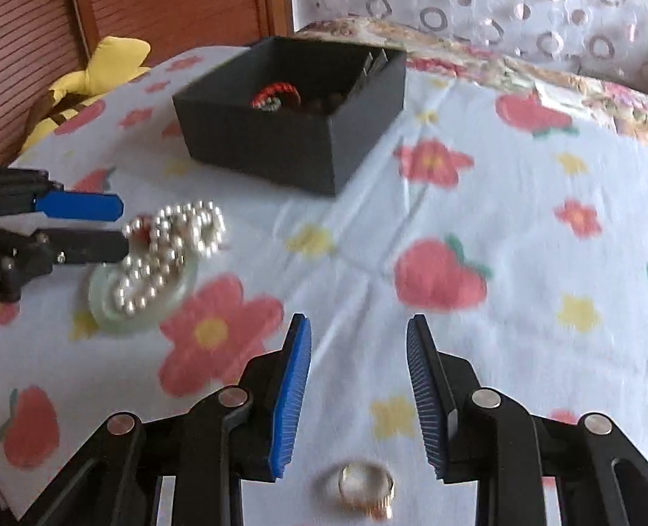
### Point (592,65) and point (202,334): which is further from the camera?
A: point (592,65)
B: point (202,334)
A

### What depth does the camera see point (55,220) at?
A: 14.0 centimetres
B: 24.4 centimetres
B

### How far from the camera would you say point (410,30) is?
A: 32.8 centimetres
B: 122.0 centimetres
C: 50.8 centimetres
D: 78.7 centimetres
B

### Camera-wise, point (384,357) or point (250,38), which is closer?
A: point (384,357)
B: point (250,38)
A

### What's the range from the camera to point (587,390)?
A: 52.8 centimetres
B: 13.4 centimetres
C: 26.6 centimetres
B

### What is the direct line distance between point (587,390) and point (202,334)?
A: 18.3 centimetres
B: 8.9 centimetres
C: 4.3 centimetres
A

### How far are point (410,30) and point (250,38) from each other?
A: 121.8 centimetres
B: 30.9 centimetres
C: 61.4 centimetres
C

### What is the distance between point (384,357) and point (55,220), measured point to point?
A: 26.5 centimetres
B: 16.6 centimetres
A

